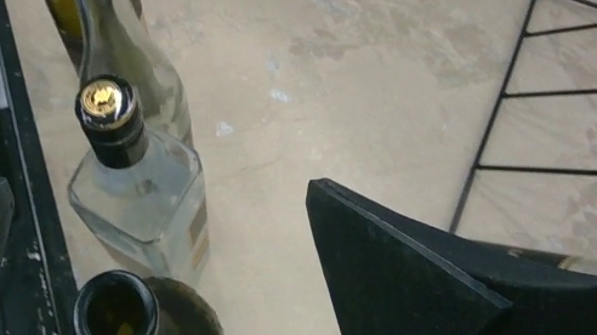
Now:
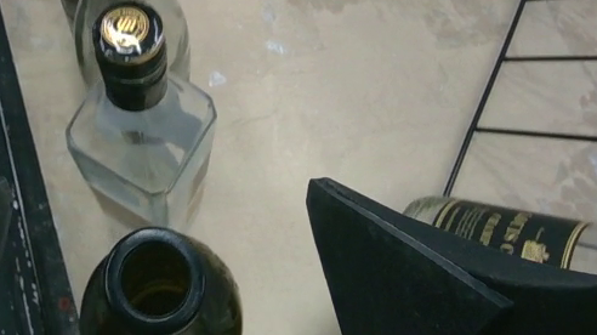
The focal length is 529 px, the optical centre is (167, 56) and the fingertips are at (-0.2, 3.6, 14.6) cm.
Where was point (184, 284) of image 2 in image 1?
[146, 320]
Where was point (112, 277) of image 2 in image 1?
[80, 316]
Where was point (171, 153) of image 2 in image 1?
[161, 205]
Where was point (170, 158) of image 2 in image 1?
[160, 209]
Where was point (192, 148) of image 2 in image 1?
[180, 199]
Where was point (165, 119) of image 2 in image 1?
[152, 174]
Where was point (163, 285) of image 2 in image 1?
[130, 322]
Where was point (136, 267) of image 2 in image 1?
[104, 306]
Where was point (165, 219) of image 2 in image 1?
[165, 266]
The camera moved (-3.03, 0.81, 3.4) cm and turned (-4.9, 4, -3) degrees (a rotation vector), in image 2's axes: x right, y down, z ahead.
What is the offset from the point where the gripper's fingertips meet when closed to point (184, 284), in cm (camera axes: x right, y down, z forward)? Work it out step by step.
In image 1: (146, 320)
Lens distortion: small
Without the rotation = (146, 320) rotated by (4.9, -4, 3) degrees = (98, 265)
Parallax in x = 98 - 184 = -86 px
Pixels from centre = 98 - 167 = -69 px
Depth = (focal length × move right - pixels from centre × move ahead) / parallax = (529 × (-3.03) - (-69) × 3.4) / (-86) = (-1602.87 - (-234.6)) / (-86) = -1368.27 / (-86) = 15.9 cm
Right of the camera = (x - centre x) × depth / focal length = (184 - 167) × 15.9 / 529 = 0.5 cm
Down from the camera = (y - centre y) × depth / focal length = (284 - 56) × 15.9 / 529 = 6.9 cm
Offset = (right, down, depth) - fingertips = (0.5, 6.9, 15.9) - (-0.2, 3.6, 14.6) = (0.7, 3.3, 1.3) cm
If I closed now, would that point be between the fingertips? no
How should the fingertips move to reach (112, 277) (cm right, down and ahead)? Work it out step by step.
In image 1: (80, 316)
Lens distortion: small
Without the rotation = (80, 316) rotated by (4.9, -4, 3) degrees = (33, 260)
Parallax in x = 33 - 112 = -79 px
Pixels from centre = 33 - 167 = -134 px
Depth = (focal length × move right - pixels from centre × move ahead) / parallax = (529 × (-3.03) - (-134) × 3.4) / (-79) = (-1602.87 - (-455.6)) / (-79) = -1147.27 / (-79) = 14.5 cm
Right of the camera = (x - centre x) × depth / focal length = (112 - 167) × 14.5 / 529 = -1.5 cm
Down from the camera = (y - centre y) × depth / focal length = (277 - 56) × 14.5 / 529 = 6.1 cm
Offset = (right, down, depth) - fingertips = (-1.5, 6.1, 14.5) - (-0.2, 3.6, 14.6) = (-1.3, 2.5, -0.1) cm
If I closed now, would that point be between the fingertips? maybe
